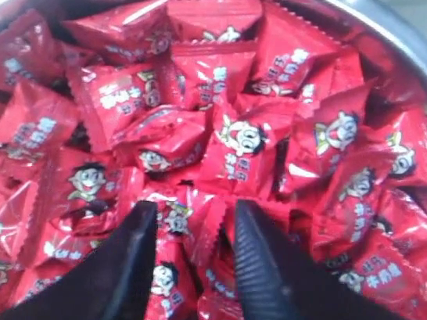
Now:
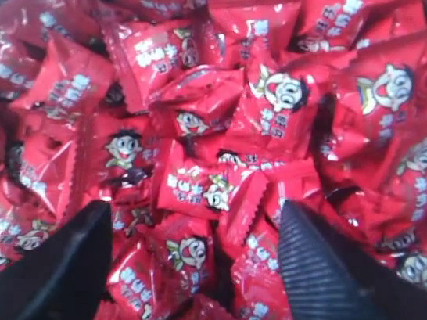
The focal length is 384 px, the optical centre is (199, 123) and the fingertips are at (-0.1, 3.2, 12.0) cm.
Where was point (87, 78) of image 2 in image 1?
[53, 121]
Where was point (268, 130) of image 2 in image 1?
[233, 173]
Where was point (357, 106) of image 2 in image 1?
[312, 148]
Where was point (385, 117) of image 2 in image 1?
[334, 156]
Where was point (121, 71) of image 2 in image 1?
[85, 112]
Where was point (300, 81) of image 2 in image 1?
[258, 128]
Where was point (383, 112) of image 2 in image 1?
[333, 152]
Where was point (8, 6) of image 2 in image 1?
out of view
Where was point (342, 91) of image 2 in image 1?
[301, 135]
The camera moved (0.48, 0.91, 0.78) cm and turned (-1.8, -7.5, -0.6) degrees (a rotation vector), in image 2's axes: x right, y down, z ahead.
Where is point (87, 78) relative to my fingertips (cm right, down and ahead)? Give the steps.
In image 1: (53, 121)
Lens distortion: small
Corrected for the turn = (53, 121) rotated by (1.8, 7.5, 0.6) degrees = (108, 108)
Shift in y = 108 − 78 = 30 px
Pixels from centre = 108 − 123 = -15 px
Depth = (focal length × move down − pixels from centre × move ahead) / shift = (384 × 0.91 − (-15) × 0.78) / 30 = (349.44 − (-11.7)) / 30 = 361.14 / 30 = 12.0 cm
Right of the camera = (x − centre x) × depth / focal length = (87 − 199) × 12.0 / 384 = -3.5 cm
Down from the camera = (y − centre y) × depth / focal length = (78 − 123) × 12.0 / 384 = -1.4 cm
From the fingertips = (right, down, depth) − fingertips = (-3.5, -1.4, 12.0) − (-0.1, 3.2, 12.0) = (-3.4, -4.6, 0.0) cm
Between the fingers? no
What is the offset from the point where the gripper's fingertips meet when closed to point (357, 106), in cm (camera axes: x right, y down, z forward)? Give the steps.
In image 1: (312, 148)
Lens distortion: small
Corrected for the turn = (312, 148) rotated by (1.8, 7.5, 0.6) degrees = (369, 138)
Shift in y = 138 − 106 = 32 px
Pixels from centre = 138 − 123 = 15 px
Depth = (focal length × move down − pixels from centre × move ahead) / shift = (384 × 0.91 − 15 × 0.78) / 32 = (349.44 − 11.7) / 32 = 337.74 / 32 = 10.6 cm
Right of the camera = (x − centre x) × depth / focal length = (357 − 199) × 10.6 / 384 = 4.4 cm
Down from the camera = (y − centre y) × depth / focal length = (106 − 123) × 10.6 / 384 = -0.5 cm
From the fingertips = (right, down, depth) − fingertips = (4.4, -0.5, 10.6) − (-0.1, 3.2, 12.0) = (4.5, -3.7, -1.4) cm
Between the fingers? no
